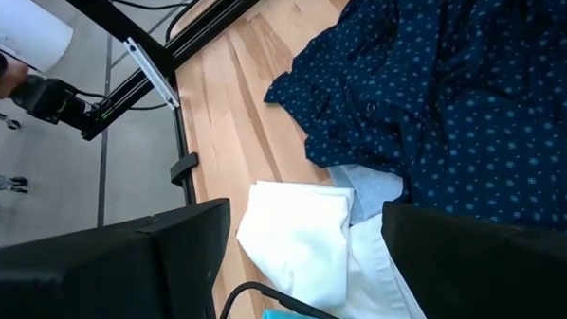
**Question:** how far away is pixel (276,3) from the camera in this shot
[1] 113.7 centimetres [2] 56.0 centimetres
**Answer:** 2

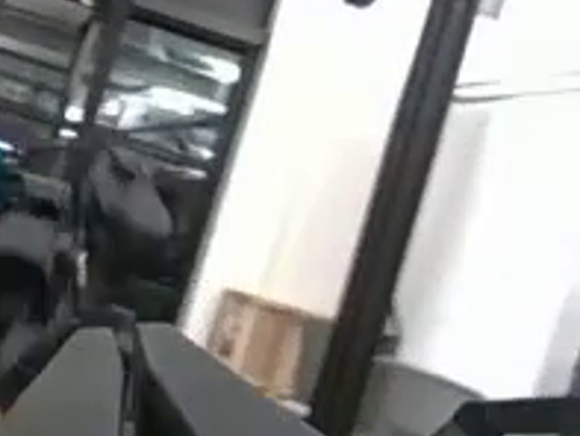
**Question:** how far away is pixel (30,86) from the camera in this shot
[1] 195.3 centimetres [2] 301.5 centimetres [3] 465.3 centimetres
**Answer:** 3

